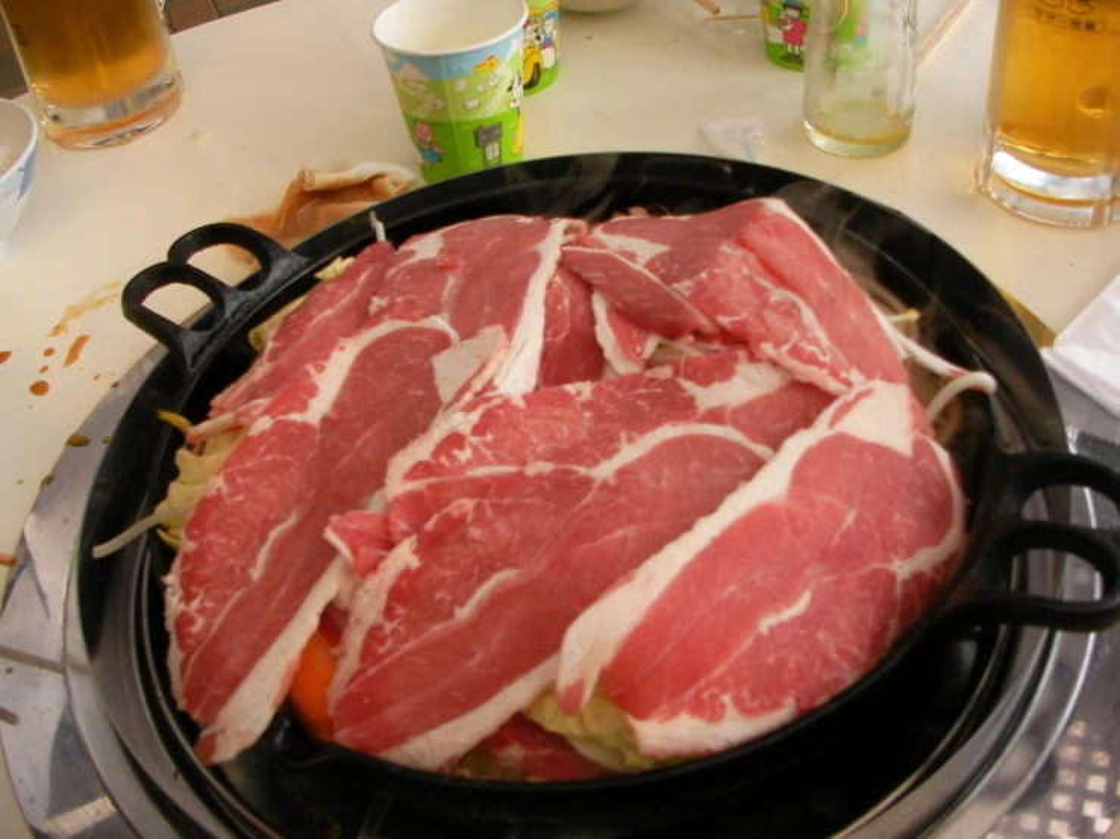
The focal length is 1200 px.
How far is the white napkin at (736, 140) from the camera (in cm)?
65.1
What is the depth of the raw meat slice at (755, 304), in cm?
46.6
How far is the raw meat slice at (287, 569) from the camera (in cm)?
44.1
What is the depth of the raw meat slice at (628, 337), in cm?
46.4
